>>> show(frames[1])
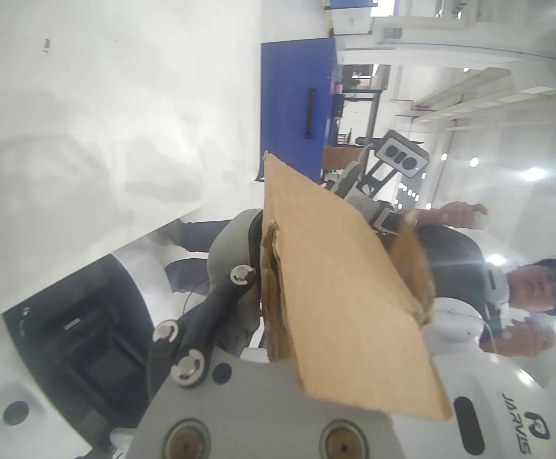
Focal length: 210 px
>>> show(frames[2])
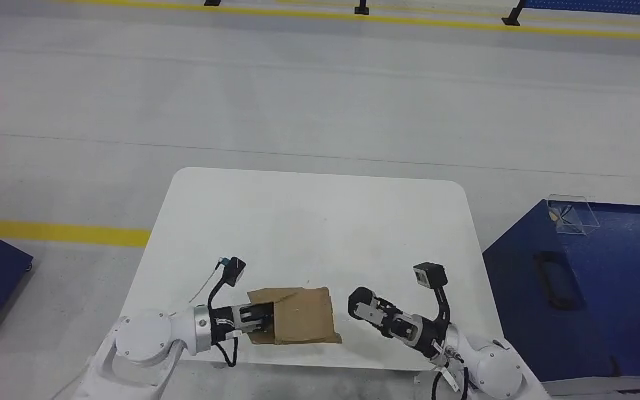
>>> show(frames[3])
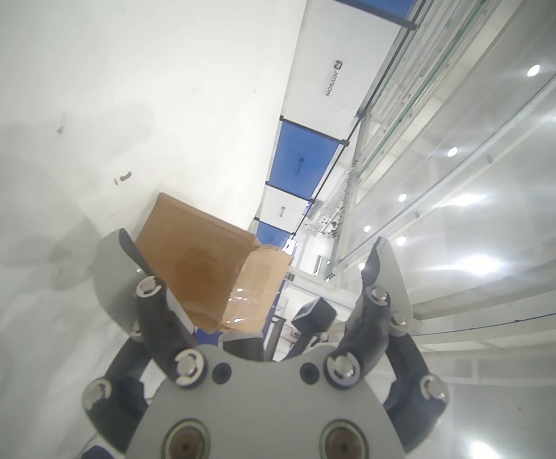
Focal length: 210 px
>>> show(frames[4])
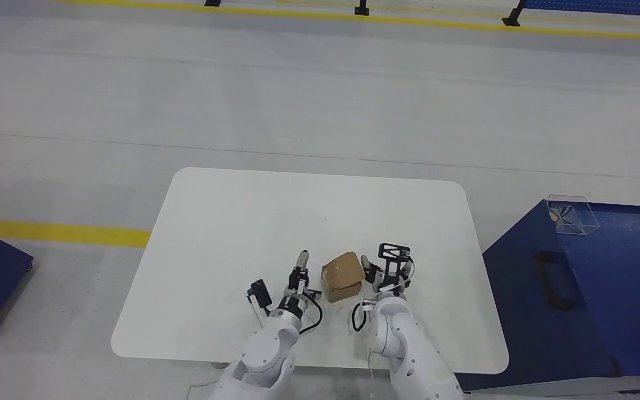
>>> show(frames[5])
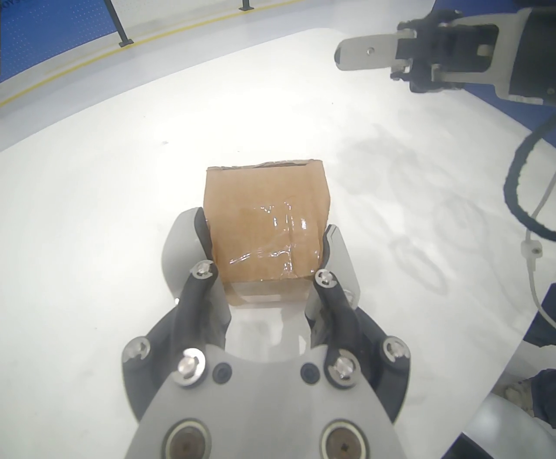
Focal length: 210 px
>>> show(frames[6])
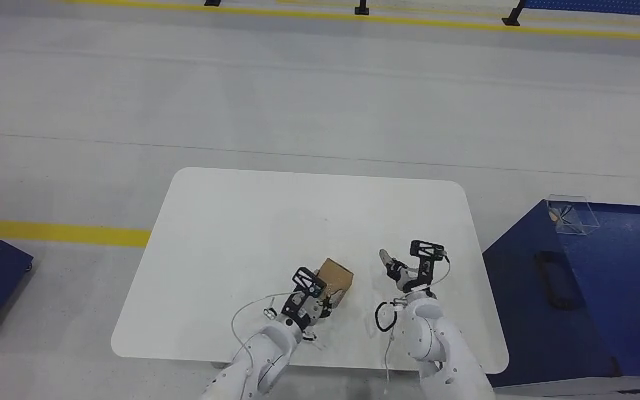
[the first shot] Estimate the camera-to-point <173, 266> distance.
1.04 m.
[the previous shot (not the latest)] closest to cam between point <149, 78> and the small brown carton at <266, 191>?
The small brown carton at <266, 191>.
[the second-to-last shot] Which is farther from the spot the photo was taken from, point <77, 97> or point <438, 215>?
Point <77, 97>.
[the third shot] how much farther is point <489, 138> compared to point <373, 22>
1.36 m.
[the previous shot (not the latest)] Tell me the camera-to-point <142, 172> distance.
0.26 m.
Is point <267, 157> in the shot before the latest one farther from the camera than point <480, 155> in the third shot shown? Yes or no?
No.
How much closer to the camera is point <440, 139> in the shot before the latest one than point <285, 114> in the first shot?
0.35 m.
